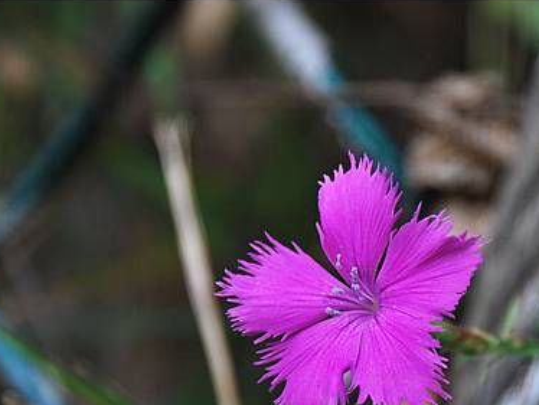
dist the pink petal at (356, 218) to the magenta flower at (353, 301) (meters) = 0.009
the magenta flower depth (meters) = 0.155
